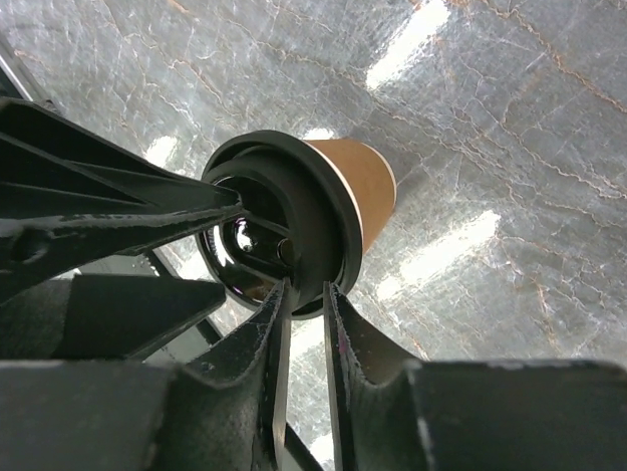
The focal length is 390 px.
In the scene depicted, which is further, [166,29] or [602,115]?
[166,29]

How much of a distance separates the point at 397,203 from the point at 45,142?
183 millimetres

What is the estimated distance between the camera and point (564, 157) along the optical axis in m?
0.19

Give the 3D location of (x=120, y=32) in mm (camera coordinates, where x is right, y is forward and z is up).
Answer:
(-154, 310, 162)

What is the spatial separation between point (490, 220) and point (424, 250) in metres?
0.04

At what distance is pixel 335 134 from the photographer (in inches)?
9.81

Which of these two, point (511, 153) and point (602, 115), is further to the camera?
point (511, 153)

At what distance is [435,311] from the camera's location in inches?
10.04

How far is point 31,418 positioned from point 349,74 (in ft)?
0.77

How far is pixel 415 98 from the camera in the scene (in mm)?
219

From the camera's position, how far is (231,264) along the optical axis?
0.596 ft

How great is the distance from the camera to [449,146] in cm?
21.8

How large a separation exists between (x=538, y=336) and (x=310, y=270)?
16.0cm

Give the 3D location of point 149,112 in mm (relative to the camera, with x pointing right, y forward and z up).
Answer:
(-135, 323, 101)

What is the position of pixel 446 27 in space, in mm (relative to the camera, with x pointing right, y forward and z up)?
(69, 200, 107)

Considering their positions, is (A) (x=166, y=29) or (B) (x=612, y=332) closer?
(B) (x=612, y=332)

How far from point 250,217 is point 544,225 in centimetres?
15.6

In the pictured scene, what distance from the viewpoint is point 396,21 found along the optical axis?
0.21 meters

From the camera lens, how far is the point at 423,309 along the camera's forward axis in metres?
0.26

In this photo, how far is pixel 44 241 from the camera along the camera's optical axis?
0.292ft

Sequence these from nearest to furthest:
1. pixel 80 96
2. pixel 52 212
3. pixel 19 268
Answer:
pixel 19 268 → pixel 52 212 → pixel 80 96

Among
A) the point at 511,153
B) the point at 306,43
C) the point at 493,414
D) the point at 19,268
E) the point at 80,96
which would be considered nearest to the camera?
the point at 493,414

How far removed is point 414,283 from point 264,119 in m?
0.15
